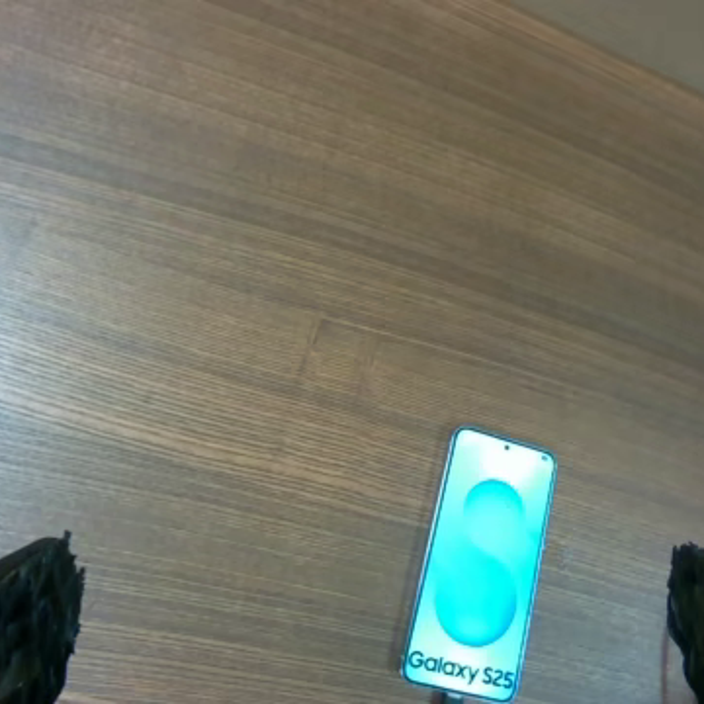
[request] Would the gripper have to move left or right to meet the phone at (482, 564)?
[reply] Going by the photo, right.
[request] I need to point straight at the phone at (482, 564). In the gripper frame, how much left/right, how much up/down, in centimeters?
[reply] Move 5.6 centimeters right and 20.2 centimeters down.
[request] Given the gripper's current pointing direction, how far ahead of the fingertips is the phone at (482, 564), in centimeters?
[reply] Close to 20.8 centimeters.
